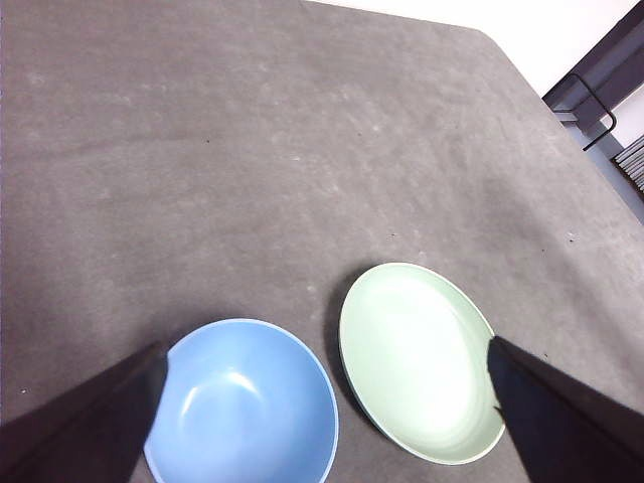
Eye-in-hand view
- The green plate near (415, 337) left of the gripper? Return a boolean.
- False
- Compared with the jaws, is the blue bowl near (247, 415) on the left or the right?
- Left.
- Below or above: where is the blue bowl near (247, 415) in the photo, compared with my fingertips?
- Below.
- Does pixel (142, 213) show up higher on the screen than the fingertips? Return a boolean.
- True.
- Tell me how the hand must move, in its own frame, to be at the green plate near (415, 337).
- 8.9 cm right, then 19.2 cm down, then 31.0 cm forward.
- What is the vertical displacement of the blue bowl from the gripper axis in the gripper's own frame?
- 18.1 cm down.
